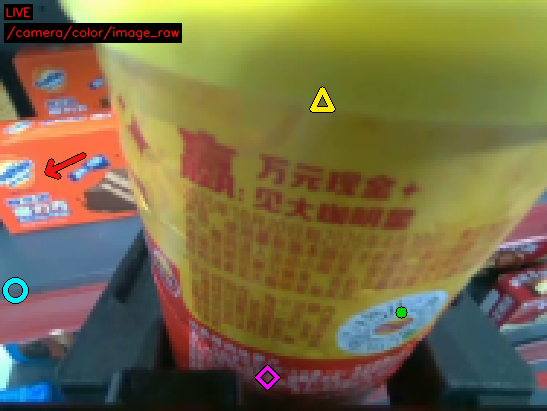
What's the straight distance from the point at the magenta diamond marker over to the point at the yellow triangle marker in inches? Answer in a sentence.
The vector from the point at the magenta diamond marker to the point at the yellow triangle marker has a length of 2.1 inches.
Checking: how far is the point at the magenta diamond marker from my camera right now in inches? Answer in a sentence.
The camera is separated from the point at the magenta diamond marker by 2.7 inches.
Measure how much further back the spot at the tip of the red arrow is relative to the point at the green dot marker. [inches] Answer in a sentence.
From the viewpoint, the spot at the tip of the red arrow is farther than the point at the green dot marker by approximately 9.5 inches.
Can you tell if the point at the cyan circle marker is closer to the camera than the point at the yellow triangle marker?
No
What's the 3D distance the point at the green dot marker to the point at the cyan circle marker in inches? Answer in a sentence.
The point at the green dot marker and the point at the cyan circle marker are 13.3 inches apart.
